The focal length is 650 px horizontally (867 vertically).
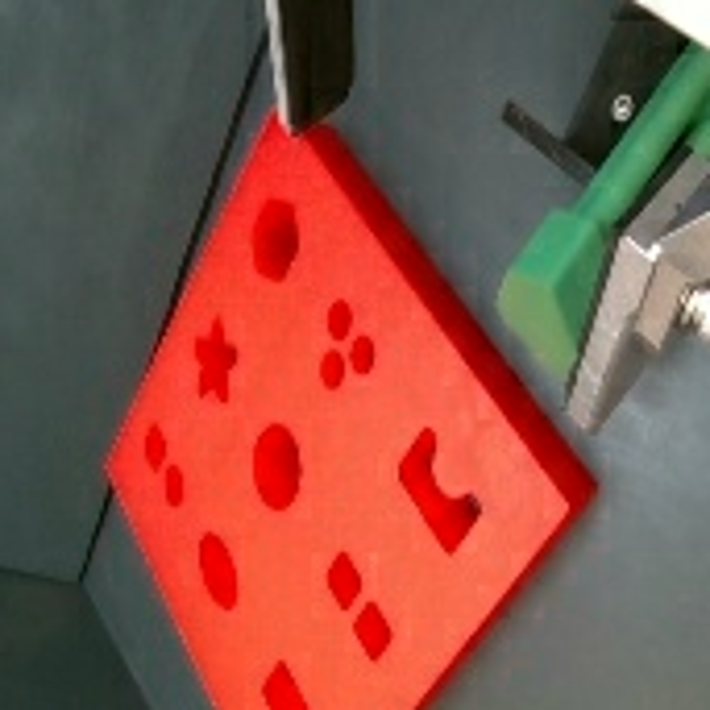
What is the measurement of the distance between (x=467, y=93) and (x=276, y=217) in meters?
0.121

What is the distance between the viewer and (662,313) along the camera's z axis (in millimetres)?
105

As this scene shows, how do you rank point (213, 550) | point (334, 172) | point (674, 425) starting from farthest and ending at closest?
point (213, 550)
point (334, 172)
point (674, 425)

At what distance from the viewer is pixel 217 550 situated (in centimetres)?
41.6

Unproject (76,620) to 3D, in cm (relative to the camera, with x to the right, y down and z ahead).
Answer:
(-22.4, 16.1, 53.8)

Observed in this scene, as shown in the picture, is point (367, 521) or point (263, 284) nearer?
point (367, 521)

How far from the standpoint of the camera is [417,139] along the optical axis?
373 millimetres

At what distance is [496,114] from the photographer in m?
0.345

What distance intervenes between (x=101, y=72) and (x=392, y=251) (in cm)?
22.6

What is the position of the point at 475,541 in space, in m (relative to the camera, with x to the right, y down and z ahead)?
(0.056, 0.065, 0.298)

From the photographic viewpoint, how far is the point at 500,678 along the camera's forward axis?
13.53 inches

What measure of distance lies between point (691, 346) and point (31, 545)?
0.501m

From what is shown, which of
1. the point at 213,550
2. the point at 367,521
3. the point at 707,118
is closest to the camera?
the point at 707,118

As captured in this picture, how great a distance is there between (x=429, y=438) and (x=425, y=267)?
72 millimetres

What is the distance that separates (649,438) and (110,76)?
36.4 centimetres

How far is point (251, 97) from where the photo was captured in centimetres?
44.7

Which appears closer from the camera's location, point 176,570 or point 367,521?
point 367,521

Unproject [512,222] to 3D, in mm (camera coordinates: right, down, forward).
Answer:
(84, -53, 340)

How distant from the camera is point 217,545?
416 millimetres

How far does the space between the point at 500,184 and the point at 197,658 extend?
27.9cm

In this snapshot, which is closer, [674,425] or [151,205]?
[674,425]

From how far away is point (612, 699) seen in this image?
0.310 m

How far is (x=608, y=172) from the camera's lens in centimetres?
22.6
